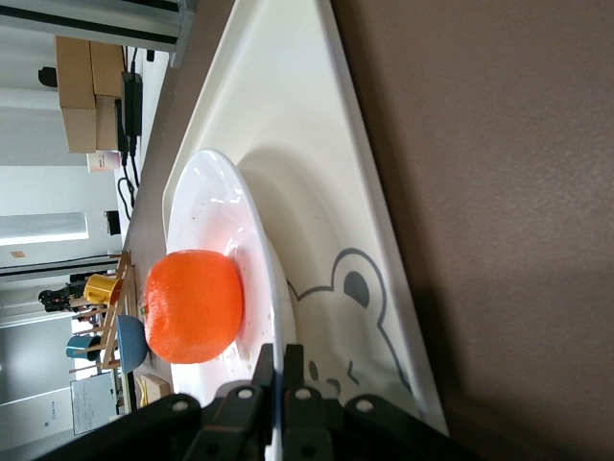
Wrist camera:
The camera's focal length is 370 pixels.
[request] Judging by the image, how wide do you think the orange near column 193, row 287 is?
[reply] 57 millimetres
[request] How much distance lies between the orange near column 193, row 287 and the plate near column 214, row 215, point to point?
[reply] 54 millimetres
